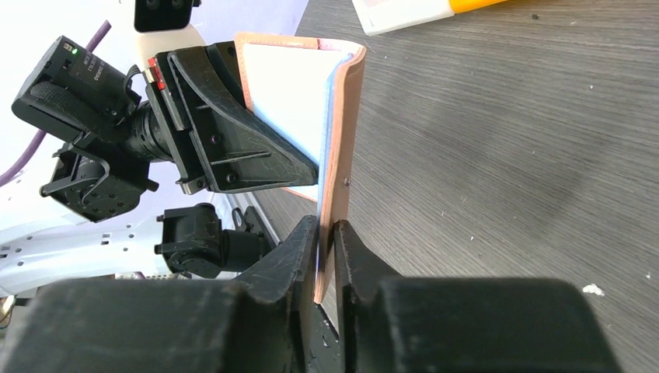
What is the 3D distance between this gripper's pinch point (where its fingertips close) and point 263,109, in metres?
0.101

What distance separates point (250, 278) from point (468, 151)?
250 mm

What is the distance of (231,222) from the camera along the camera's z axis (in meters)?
0.647

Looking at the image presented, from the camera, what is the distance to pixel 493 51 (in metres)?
0.285

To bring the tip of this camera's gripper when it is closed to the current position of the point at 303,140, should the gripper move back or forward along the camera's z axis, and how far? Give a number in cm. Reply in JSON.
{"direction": "forward", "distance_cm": 5.7}

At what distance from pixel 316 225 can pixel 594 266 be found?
181mm

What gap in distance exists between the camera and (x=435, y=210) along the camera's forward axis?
0.976 ft

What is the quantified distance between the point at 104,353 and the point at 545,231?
0.256m

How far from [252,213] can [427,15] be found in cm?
40.5

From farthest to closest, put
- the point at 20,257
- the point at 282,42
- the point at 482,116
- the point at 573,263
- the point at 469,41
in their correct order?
1. the point at 20,257
2. the point at 469,41
3. the point at 482,116
4. the point at 573,263
5. the point at 282,42

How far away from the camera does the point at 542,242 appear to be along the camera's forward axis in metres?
0.225

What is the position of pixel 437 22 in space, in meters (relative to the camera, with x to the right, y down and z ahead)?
(0.108, -0.170, 0.342)

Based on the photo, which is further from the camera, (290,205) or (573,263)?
(290,205)

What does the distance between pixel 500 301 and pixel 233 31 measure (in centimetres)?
70.4

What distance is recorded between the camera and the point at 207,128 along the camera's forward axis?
0.230 m

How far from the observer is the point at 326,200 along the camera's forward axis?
5.01 inches

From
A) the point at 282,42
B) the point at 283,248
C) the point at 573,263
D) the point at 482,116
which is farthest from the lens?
the point at 482,116

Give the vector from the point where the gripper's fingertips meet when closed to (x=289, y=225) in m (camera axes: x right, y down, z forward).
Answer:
(-0.058, 0.039, 0.344)

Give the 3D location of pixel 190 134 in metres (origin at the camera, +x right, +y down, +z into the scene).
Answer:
(-0.097, -0.037, 0.232)

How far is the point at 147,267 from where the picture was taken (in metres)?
0.421

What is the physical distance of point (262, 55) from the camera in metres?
0.194

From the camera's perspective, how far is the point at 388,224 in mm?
339

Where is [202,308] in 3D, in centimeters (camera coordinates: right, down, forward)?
(-1.3, 1.2, 3.3)

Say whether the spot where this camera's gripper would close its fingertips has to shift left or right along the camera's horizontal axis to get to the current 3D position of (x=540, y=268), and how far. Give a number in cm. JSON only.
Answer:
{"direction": "right", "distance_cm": 14.3}

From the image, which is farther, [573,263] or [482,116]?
[482,116]

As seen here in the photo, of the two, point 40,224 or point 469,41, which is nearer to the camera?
point 469,41

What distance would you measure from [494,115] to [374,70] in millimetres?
181
